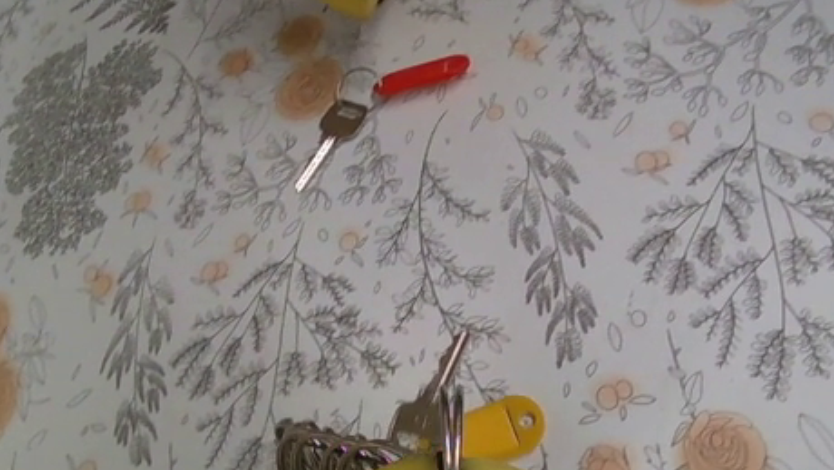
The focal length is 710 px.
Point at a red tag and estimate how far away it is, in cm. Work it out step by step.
Pixel: (416, 75)
Edge pixels: (374, 90), (470, 63)
Size in pixels = sqrt((470 - 374)^2 + (90 - 63)^2) = 100 px
True size ≈ 4.8 cm
Distance from the camera = focal length * true size / size in pixels = 710 * 4.8 / 100 = 34.1 cm
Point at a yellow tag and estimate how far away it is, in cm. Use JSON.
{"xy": [497, 429], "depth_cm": 25.7}
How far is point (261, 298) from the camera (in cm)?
31.5
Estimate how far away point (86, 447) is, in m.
0.304
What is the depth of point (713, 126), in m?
0.293
